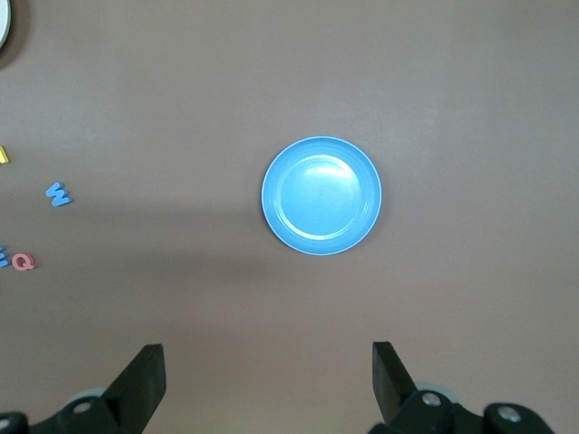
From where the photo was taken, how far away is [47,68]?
0.597 m

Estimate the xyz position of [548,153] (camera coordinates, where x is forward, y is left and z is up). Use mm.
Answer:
(582, -432, 107)

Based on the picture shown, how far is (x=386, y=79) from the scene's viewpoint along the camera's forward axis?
57.7cm

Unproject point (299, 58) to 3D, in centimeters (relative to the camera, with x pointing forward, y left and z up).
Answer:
(57.9, -1.7, 25.9)

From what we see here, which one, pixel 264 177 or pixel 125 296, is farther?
pixel 125 296

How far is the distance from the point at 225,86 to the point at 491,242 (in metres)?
0.527

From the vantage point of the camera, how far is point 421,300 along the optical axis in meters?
0.624

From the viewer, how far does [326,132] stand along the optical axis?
1.944 feet

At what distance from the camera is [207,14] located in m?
0.575

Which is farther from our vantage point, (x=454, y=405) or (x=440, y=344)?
(x=440, y=344)

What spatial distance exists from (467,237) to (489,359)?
23.4 cm

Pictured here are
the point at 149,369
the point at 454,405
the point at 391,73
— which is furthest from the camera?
the point at 391,73

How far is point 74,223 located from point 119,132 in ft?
0.605

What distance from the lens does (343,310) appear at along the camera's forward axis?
2.076 feet

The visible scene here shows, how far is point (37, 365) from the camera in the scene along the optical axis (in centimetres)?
67.2

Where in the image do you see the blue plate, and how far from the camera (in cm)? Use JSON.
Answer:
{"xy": [322, 195], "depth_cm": 60.2}

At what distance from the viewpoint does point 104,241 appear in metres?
0.634

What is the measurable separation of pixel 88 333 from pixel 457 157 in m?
0.735
